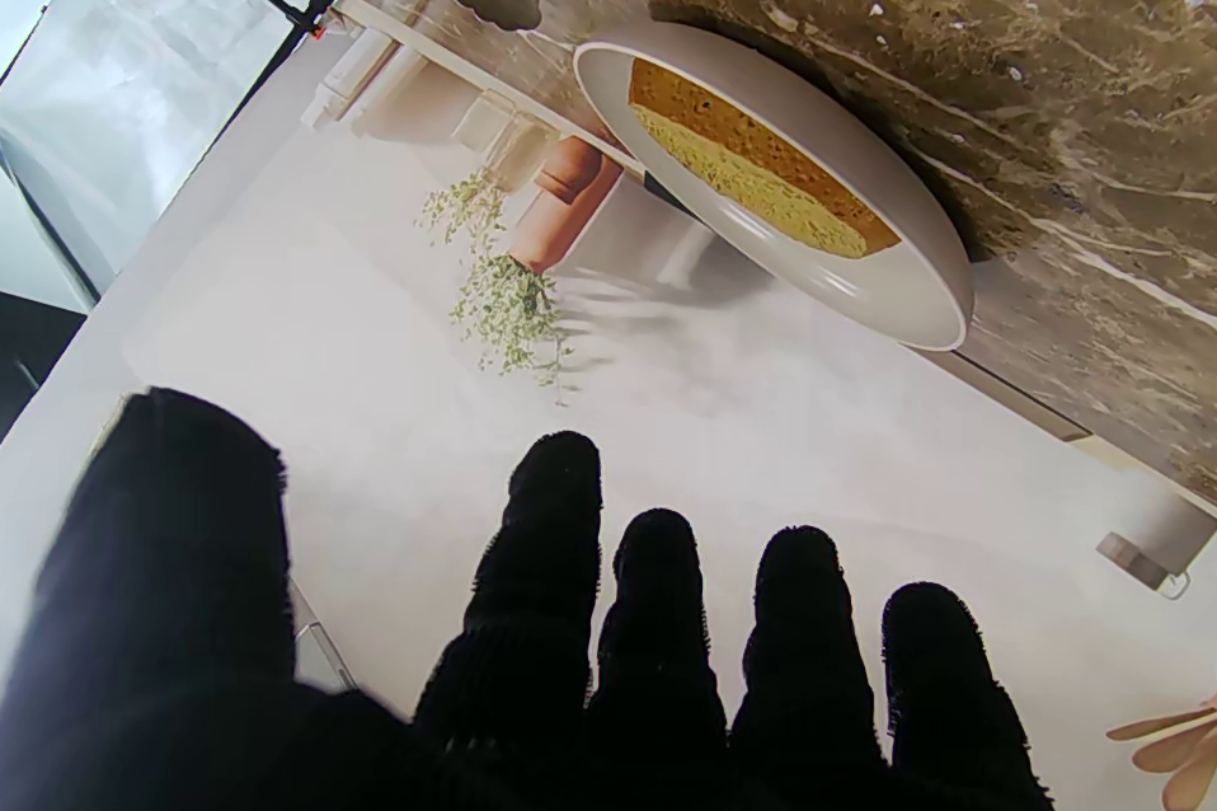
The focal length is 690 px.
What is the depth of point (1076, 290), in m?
0.311
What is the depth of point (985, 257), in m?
0.347
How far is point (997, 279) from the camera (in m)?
0.358
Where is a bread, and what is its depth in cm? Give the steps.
Position in the image: (709, 135)
Edges: (631, 82), (874, 251)
Span in pixels = √((874 − 631)² + (251 − 82)²) = 296 px
Real span ≈ 15.1 cm
Distance = focal length × real span ÷ span in pixels = 690 × 15.1 ÷ 296 = 35.2 cm
